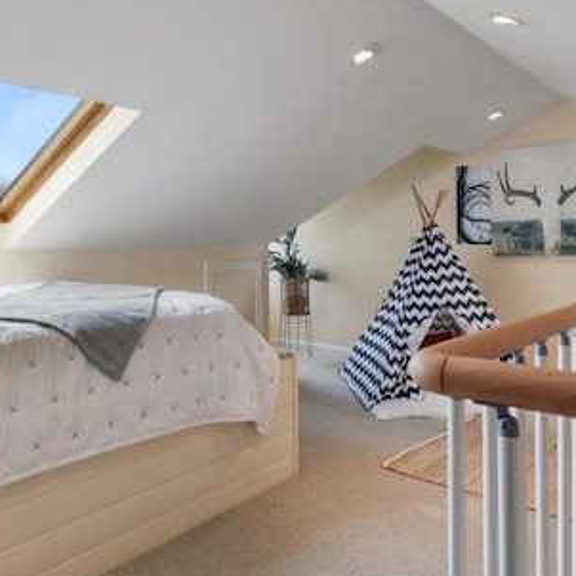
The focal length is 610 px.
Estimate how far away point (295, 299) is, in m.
5.281
